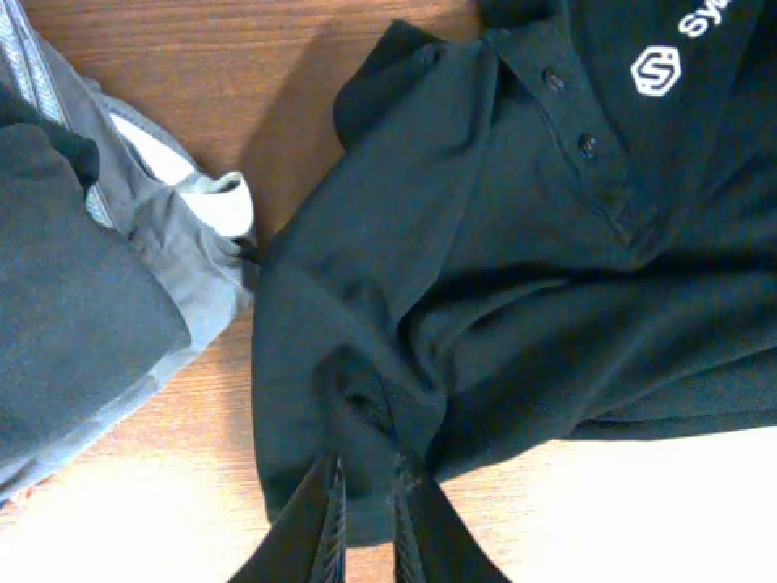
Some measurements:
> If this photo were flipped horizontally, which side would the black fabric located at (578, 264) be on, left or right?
left
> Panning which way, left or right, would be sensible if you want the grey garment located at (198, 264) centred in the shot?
left
